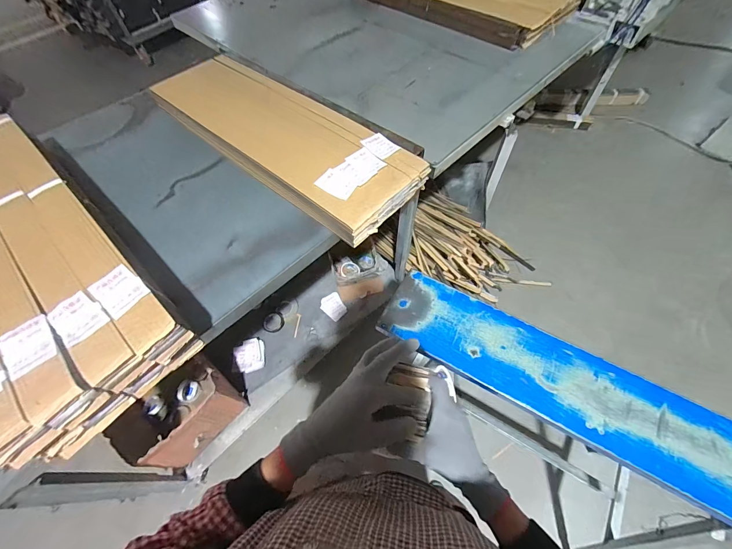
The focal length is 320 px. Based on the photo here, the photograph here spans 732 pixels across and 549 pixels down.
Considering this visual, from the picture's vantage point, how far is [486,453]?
52.54 inches

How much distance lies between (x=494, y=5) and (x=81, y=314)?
1746mm

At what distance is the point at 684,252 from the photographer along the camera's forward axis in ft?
5.445

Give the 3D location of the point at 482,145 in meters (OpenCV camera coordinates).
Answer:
(0.696, -0.773, 1.944)

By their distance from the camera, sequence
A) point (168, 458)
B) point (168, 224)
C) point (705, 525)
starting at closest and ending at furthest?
point (705, 525) → point (168, 224) → point (168, 458)

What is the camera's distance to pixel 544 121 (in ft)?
7.403

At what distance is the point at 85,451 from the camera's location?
52.91 inches

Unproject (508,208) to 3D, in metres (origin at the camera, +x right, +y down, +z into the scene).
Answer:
(0.913, -0.424, 2.072)

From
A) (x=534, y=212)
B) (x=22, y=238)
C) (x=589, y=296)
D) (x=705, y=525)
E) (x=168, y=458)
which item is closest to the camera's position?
(x=705, y=525)

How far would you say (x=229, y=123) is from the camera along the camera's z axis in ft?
3.427

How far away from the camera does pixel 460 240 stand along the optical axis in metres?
1.624

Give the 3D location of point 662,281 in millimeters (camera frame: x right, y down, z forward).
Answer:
(1512, 34, 1654)

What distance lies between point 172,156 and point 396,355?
1233 millimetres

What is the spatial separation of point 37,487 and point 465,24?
2006mm

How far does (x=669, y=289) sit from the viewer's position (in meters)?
1.633

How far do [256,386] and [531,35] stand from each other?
179.5 cm

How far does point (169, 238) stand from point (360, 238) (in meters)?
0.523

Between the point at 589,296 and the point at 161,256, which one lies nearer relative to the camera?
the point at 161,256

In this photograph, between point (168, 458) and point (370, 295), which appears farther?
point (370, 295)

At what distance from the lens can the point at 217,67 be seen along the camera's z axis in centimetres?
109.6

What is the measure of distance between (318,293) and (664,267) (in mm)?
1760

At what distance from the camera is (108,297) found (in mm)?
627

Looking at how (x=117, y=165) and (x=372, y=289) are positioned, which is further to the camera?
(x=372, y=289)
